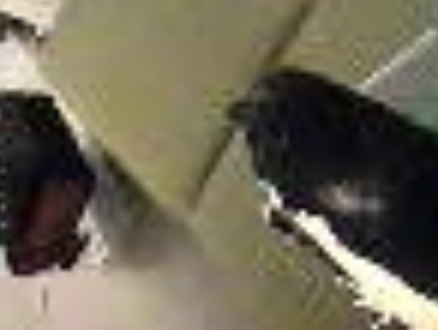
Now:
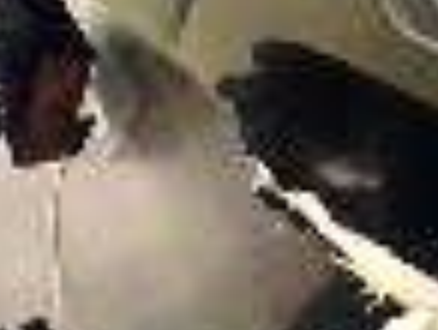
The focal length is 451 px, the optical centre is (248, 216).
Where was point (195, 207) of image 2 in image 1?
[182, 322]
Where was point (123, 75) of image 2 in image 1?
[119, 194]
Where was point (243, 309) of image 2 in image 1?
out of view
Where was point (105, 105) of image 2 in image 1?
[100, 220]
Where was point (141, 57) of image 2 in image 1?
[134, 175]
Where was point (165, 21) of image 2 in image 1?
[180, 194]
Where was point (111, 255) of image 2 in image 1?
out of view
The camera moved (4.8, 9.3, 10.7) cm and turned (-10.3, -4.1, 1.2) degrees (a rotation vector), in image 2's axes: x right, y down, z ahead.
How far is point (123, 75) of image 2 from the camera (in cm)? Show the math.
Same point in image 1: (119, 194)
Lens distortion: too large to triangulate
Depth by eye ≈ 126.0 cm
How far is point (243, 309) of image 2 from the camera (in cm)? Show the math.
Same point in image 1: out of view, so can't triangulate
Depth by eye ≈ 106.1 cm
